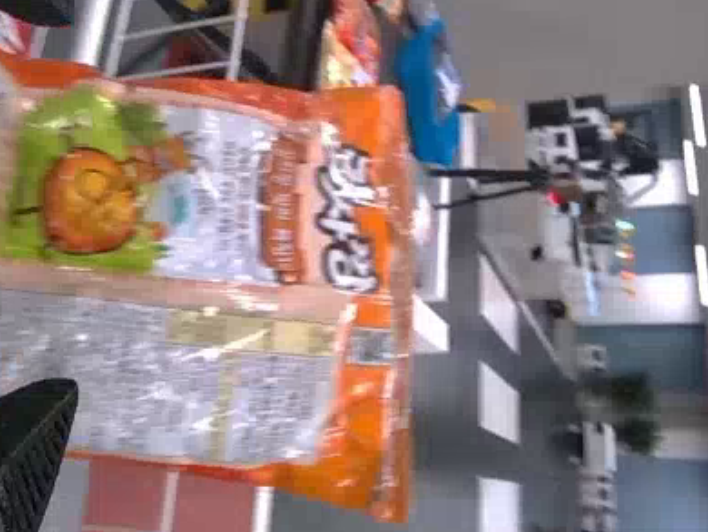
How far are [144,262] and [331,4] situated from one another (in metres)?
1.025

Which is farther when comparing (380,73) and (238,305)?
(380,73)

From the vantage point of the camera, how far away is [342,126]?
0.921 feet

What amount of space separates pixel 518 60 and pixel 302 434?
2.085 m

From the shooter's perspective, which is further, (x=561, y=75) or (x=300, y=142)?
(x=561, y=75)

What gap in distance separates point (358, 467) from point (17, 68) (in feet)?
0.620

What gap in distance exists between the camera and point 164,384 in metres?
0.243

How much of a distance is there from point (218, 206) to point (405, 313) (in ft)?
0.292

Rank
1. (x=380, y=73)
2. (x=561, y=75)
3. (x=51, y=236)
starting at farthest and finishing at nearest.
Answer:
(x=561, y=75), (x=380, y=73), (x=51, y=236)

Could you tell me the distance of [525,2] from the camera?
6.327 ft

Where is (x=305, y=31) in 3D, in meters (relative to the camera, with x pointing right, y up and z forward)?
(-0.076, 0.369, 1.095)

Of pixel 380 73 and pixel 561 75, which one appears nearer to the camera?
pixel 380 73

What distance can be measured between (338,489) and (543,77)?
84.25 inches

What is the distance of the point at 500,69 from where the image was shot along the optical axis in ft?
7.235

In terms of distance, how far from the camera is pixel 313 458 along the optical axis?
0.266m

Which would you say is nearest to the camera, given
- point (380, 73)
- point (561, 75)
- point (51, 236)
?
point (51, 236)

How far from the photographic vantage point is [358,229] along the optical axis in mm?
271

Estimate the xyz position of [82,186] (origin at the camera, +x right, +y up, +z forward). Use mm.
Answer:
(-89, 26, 232)

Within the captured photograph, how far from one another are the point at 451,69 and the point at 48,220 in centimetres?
158.9

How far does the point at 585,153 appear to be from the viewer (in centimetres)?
692.5

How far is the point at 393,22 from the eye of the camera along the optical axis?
1.476m

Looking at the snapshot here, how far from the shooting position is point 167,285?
0.239 m

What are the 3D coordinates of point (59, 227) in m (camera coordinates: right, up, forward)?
(-0.095, 0.012, 0.230)
